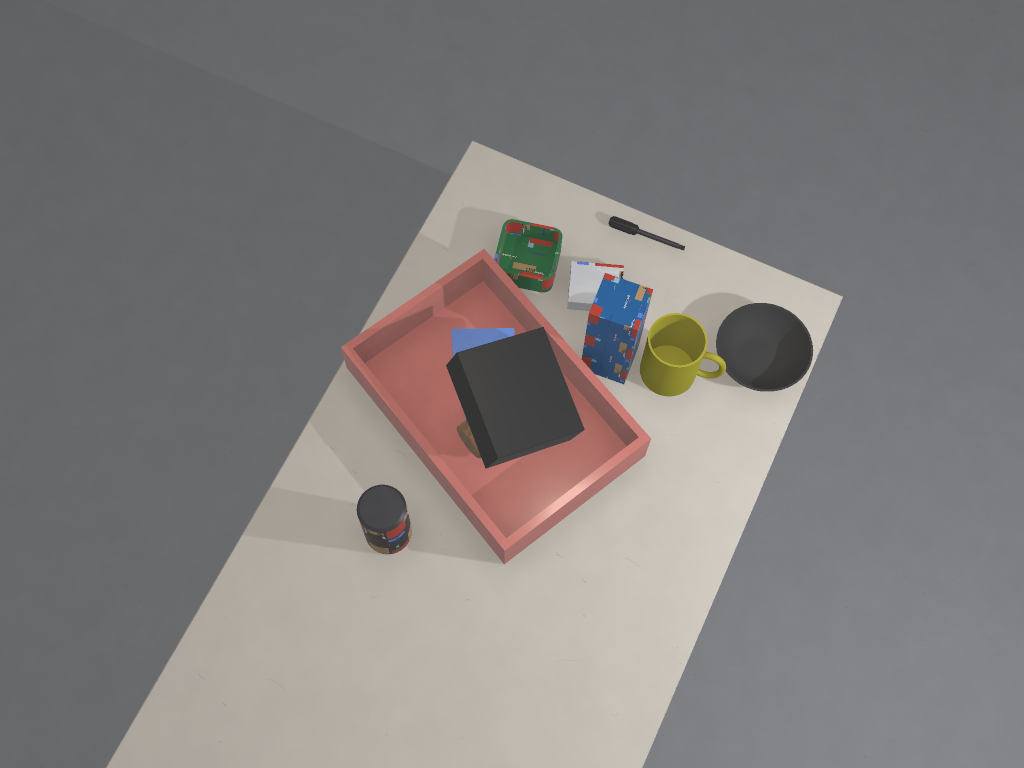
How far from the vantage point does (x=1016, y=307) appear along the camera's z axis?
268.3 centimetres

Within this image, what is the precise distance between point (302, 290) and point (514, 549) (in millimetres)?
1141

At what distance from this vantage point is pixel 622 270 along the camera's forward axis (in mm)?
1902

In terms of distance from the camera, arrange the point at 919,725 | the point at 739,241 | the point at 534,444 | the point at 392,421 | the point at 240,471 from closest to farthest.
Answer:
the point at 534,444, the point at 392,421, the point at 919,725, the point at 240,471, the point at 739,241

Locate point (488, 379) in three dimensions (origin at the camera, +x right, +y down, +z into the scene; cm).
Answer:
(-3.2, -0.6, 170.9)

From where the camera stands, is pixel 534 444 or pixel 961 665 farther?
pixel 961 665

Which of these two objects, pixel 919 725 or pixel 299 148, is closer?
pixel 919 725

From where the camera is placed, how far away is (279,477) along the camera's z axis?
1.80 m

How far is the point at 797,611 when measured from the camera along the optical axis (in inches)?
95.63

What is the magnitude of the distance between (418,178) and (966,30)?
4.416 ft

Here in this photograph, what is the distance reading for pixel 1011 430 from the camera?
8.453 feet

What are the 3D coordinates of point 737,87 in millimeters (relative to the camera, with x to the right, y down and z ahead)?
(520, -683, 2889)

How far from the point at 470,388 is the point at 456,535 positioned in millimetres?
221

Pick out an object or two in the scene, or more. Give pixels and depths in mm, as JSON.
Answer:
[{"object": "screwdriver", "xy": [636, 230], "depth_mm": 1942}]

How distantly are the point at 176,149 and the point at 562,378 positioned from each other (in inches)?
56.77

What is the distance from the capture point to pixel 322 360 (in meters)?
2.62

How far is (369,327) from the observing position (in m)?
1.81

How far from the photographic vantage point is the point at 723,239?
2738 mm
